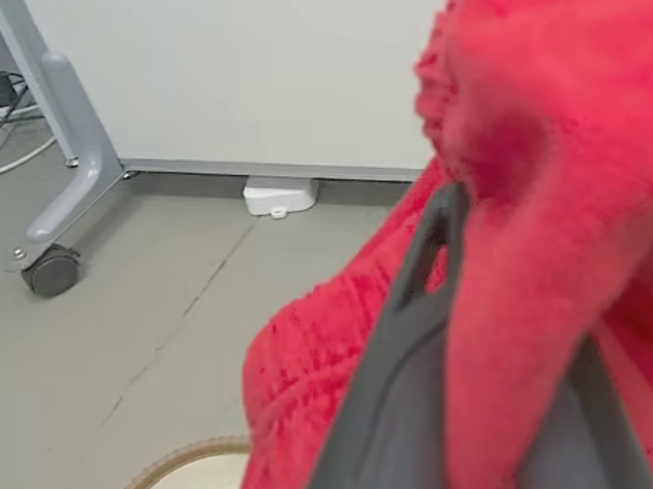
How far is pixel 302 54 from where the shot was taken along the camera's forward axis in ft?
2.59

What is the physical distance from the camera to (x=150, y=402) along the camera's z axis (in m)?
0.78

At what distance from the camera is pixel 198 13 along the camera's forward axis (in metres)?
0.80

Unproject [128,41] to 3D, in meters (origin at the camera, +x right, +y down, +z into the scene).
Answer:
(-0.232, -0.243, 0.873)

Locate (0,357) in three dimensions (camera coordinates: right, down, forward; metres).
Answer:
(-0.361, 0.124, 0.897)

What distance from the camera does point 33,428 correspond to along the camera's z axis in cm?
80.0

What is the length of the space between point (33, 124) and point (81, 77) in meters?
0.45

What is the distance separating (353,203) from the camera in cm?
94.9

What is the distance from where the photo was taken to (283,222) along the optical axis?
3.138 ft

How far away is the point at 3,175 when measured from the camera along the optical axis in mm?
1226

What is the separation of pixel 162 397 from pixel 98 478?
9.3cm

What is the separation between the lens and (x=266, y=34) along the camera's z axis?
0.79 m

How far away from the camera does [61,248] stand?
3.126ft

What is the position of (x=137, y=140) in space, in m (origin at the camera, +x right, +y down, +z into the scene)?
(-0.246, -0.141, 0.986)

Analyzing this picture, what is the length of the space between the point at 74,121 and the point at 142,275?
0.22 metres
